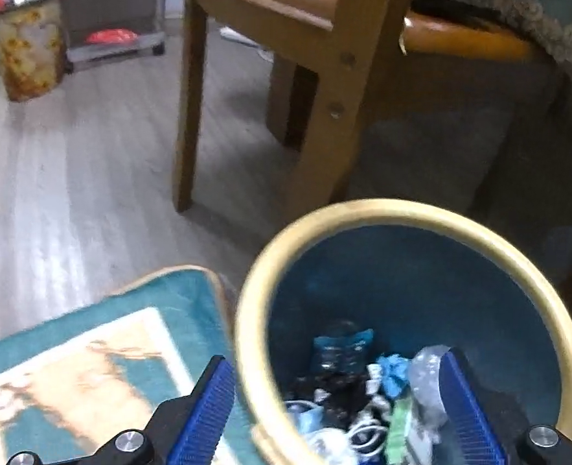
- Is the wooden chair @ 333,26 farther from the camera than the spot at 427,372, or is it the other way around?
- It would be the spot at 427,372.
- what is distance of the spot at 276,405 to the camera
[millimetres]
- 203 millimeters.
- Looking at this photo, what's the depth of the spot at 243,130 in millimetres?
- Close to 891 millimeters.
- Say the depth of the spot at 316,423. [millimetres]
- Around 363 millimeters.
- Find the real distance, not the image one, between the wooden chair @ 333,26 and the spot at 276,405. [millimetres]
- Around 245 millimeters.
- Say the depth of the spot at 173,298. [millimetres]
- Around 281 millimeters.
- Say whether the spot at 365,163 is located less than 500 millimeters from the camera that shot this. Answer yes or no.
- No
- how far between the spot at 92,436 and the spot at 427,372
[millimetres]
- Roughly 301 millimeters.
